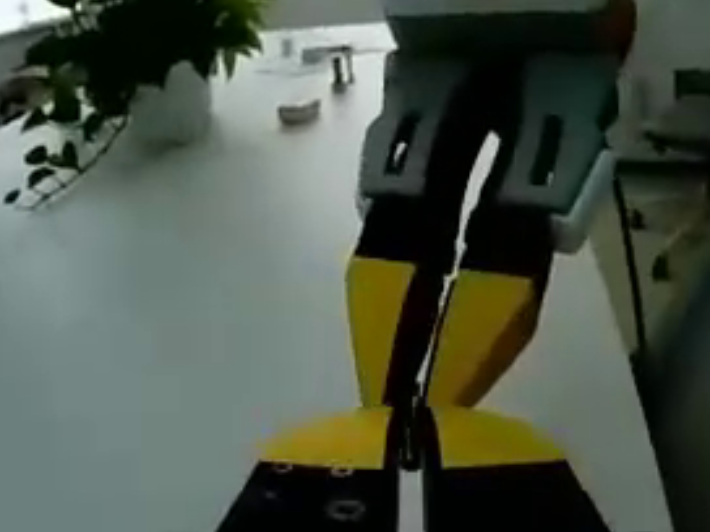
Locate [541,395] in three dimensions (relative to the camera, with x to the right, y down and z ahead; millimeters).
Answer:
(112, 83, 321)

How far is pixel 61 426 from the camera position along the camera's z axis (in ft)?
1.084

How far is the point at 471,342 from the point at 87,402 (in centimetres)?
31.3

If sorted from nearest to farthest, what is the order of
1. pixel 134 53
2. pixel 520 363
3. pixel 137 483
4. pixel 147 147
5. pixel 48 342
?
pixel 137 483
pixel 520 363
pixel 48 342
pixel 134 53
pixel 147 147

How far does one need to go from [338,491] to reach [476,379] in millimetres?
58

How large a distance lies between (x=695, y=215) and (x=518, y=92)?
6.904 feet

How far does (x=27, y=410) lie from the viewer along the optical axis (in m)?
0.341

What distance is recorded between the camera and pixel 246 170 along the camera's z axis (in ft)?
2.276

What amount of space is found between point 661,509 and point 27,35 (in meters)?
2.323

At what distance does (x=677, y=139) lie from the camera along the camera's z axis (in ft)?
4.671

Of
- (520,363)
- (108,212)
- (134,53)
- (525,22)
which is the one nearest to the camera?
(525,22)

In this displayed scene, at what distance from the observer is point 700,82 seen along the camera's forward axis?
5.398ft

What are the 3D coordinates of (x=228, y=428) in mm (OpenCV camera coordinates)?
(-79, 103, 328)

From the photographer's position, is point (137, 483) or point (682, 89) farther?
point (682, 89)

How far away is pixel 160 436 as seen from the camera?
32.3cm

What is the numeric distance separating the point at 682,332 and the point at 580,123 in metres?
0.206

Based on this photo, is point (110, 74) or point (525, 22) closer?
point (525, 22)

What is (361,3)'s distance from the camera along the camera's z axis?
7.230 feet

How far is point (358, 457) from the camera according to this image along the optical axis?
0.334 feet

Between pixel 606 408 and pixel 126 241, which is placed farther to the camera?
pixel 126 241

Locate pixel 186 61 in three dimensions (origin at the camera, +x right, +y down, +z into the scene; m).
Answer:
(-0.247, -0.285, 0.729)

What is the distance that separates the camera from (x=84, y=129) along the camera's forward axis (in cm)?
69.3

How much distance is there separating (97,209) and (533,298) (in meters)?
0.616
